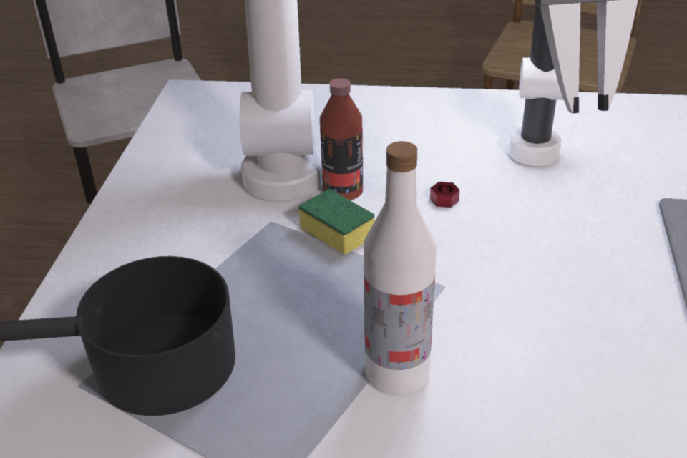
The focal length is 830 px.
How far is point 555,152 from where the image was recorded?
4.294ft

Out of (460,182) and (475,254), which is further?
(460,182)

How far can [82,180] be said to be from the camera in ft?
9.27

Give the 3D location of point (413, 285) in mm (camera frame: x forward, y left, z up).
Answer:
(843, -71, -57)

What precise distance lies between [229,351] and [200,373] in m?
0.05

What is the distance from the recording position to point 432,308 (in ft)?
2.93

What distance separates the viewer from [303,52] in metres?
3.83

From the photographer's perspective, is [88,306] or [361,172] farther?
[361,172]

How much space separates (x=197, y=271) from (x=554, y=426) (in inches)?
17.60

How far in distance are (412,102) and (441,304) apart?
1.795 feet

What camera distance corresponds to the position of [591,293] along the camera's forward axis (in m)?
1.07

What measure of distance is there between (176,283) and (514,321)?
0.42 metres

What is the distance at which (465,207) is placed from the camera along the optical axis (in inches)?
48.51

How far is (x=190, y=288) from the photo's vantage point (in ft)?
3.34

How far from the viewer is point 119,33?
260.5 cm

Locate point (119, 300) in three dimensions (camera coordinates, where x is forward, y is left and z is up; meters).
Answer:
(1.002, 0.272, -0.086)

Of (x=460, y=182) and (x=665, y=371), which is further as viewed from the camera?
(x=460, y=182)
